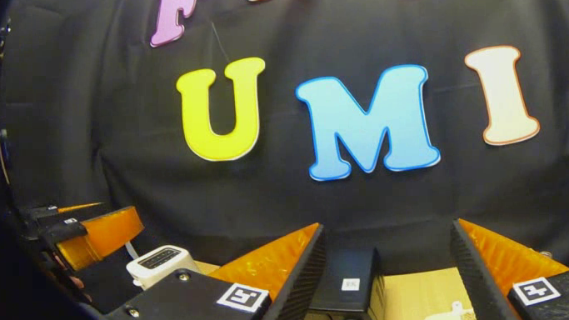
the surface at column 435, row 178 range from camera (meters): 0.583
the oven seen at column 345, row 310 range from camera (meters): 0.358
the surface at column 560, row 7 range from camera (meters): 0.343
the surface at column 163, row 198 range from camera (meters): 0.857
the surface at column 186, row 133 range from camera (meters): 0.803
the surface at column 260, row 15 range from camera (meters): 0.671
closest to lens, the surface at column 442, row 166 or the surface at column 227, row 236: surface at column 442, row 166
